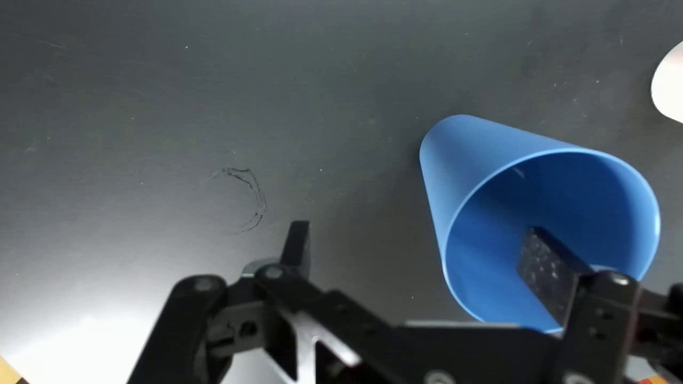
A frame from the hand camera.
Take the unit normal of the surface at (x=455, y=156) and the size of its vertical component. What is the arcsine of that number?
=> 7°
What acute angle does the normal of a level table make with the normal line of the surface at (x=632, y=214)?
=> 82°
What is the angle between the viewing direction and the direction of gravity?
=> 22°
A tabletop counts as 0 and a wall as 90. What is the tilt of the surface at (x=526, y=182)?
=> 90°
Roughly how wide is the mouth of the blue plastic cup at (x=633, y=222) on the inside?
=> 8.3 centimetres
